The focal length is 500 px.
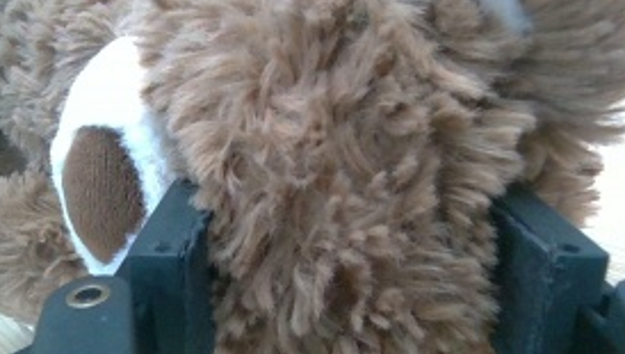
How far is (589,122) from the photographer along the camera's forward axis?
7.5 centimetres

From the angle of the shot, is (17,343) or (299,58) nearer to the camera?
(299,58)

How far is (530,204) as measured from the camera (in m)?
0.08

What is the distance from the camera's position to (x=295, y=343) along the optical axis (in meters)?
0.07

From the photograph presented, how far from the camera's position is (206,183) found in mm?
72

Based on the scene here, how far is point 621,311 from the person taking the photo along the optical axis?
60mm

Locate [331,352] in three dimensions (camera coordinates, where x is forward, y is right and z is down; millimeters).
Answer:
(74, 3, 26)

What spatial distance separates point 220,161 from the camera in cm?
7.0

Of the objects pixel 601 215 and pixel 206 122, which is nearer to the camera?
pixel 206 122

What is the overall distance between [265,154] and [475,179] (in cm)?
3.1

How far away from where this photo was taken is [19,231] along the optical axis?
14.4cm

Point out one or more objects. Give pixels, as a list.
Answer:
- white muzzle [96,163]

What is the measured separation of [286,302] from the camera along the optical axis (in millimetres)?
73

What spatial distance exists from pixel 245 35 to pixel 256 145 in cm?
1.6

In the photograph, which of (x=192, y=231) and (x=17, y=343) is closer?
(x=192, y=231)

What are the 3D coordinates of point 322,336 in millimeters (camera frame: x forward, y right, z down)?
(74, 1, 24)

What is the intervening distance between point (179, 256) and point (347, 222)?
0.077 ft

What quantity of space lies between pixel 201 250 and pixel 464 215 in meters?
0.04
